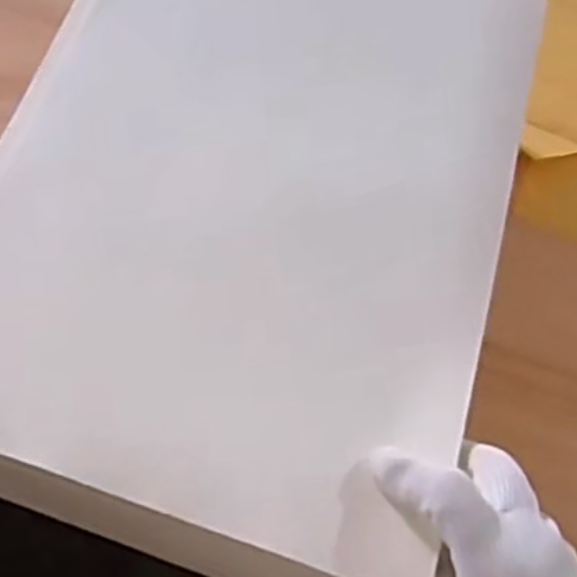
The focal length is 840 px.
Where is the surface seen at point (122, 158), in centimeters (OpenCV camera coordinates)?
(-9.4, -7.3, 46.5)

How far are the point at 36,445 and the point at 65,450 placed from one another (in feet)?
0.05

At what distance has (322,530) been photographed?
393mm

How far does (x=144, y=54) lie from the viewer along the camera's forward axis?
480 millimetres

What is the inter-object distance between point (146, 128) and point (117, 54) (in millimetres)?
49

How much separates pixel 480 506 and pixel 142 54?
302mm

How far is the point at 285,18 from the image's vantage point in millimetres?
501

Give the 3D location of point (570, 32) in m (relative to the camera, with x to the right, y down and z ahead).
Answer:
(0.243, -0.224, 0.756)

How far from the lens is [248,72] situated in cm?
48.8

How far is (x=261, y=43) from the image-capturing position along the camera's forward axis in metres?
0.49

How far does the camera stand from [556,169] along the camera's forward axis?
66.8 cm

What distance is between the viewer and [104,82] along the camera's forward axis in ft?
1.54

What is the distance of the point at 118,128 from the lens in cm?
46.7

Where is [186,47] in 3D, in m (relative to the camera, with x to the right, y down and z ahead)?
(-0.060, -0.142, 0.486)

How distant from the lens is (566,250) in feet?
2.13
